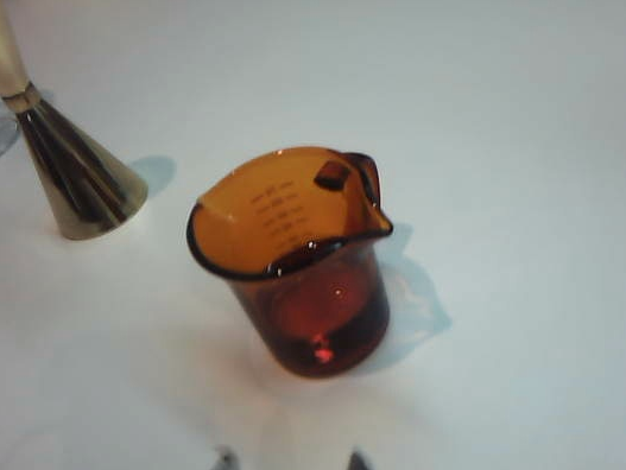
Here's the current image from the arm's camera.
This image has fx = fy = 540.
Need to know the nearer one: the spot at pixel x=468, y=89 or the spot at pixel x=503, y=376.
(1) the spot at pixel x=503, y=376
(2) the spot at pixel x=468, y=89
1
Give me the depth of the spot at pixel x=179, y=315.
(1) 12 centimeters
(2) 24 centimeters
2
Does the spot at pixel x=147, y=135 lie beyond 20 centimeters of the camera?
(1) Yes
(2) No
1
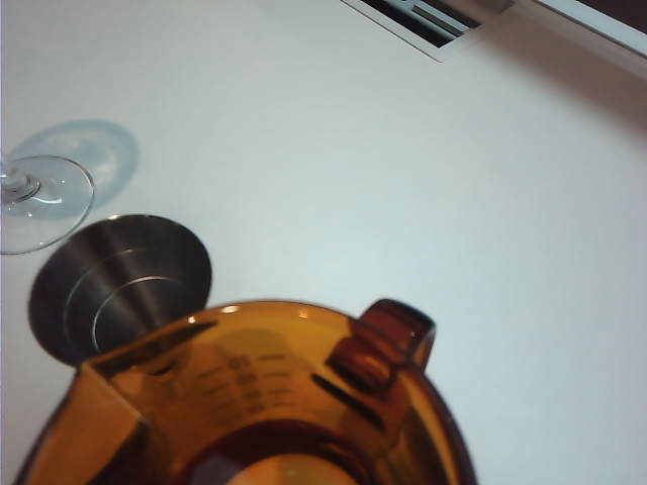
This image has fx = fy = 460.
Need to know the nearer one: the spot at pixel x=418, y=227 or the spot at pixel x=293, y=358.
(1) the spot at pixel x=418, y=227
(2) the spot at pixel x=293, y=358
2
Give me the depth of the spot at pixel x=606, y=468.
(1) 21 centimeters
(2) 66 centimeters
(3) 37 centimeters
1
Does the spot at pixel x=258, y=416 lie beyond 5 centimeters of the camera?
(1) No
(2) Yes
2
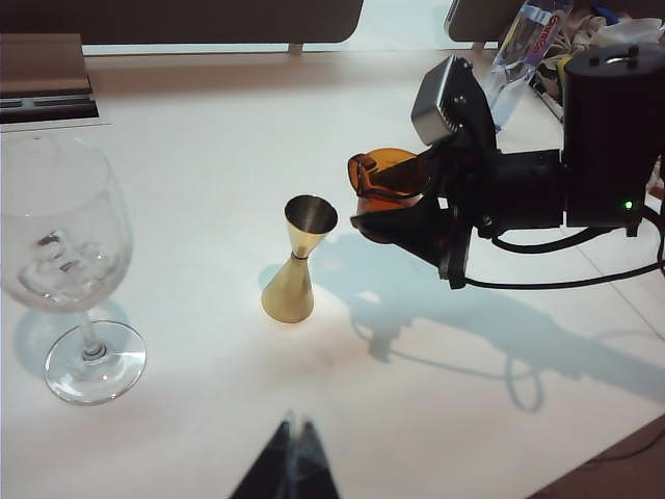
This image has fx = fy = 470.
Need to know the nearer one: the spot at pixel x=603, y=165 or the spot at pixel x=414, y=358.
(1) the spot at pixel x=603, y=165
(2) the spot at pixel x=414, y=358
1
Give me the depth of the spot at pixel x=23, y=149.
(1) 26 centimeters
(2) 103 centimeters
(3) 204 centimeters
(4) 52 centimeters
1
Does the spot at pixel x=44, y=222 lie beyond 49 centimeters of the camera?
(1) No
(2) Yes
1
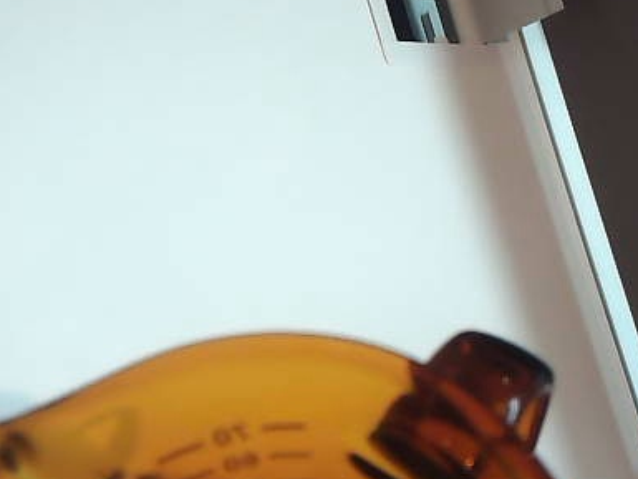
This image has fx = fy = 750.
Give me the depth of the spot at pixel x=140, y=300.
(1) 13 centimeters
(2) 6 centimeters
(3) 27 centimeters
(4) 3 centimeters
3
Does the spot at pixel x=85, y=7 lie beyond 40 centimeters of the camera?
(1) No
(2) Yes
1
